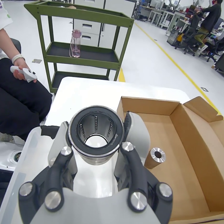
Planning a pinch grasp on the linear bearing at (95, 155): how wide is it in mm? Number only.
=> 51
